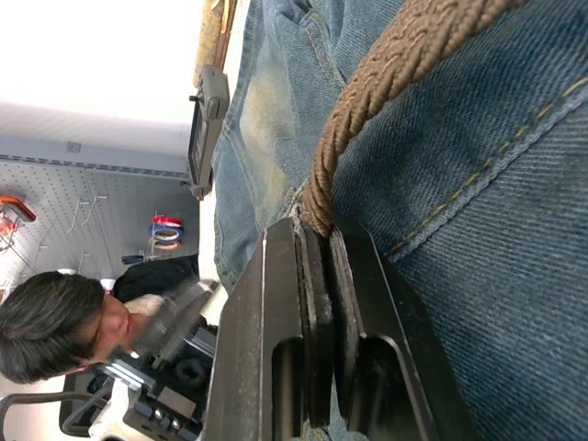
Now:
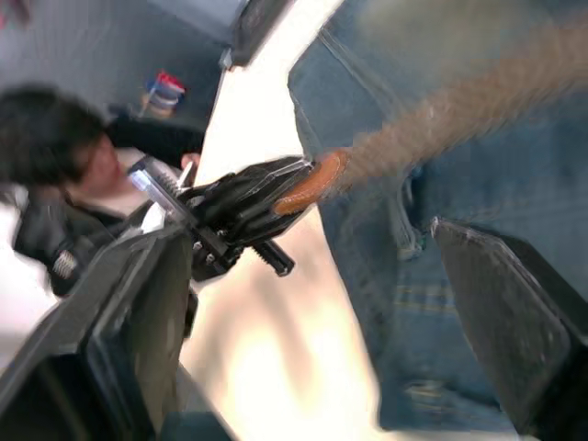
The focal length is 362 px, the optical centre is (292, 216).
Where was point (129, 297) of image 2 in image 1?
on the gripper
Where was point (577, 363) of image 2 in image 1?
on the gripper
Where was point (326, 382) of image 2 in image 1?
out of view
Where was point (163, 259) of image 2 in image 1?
on the gripper
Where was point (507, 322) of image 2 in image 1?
on the gripper
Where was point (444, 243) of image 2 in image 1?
on the gripper
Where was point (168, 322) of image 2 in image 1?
on the gripper
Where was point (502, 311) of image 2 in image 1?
on the gripper
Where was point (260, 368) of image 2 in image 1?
out of view
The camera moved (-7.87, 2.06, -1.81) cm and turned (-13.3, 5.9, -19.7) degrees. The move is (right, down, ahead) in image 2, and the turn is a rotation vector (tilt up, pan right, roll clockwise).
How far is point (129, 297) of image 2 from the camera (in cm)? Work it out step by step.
Same point in image 1: it moves with the camera, so can't triangulate
Depth by eye: about 6.2 cm
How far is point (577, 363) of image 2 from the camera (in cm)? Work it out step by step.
Same point in image 1: it moves with the camera, so can't triangulate
Depth by eye: about 5.5 cm
